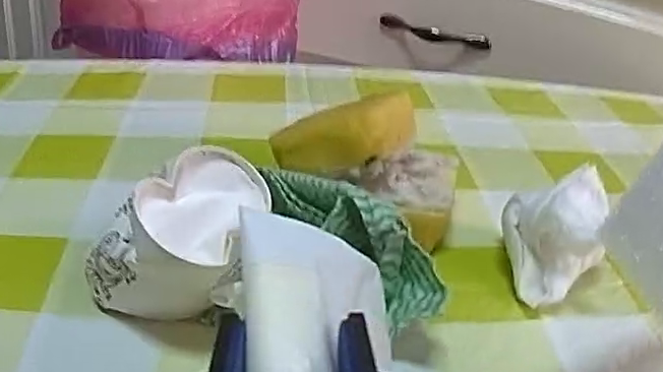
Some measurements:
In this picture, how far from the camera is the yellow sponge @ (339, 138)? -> approximately 29.5 centimetres
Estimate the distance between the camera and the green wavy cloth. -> approximately 26.0 centimetres
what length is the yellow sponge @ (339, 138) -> approximately 7.3 centimetres
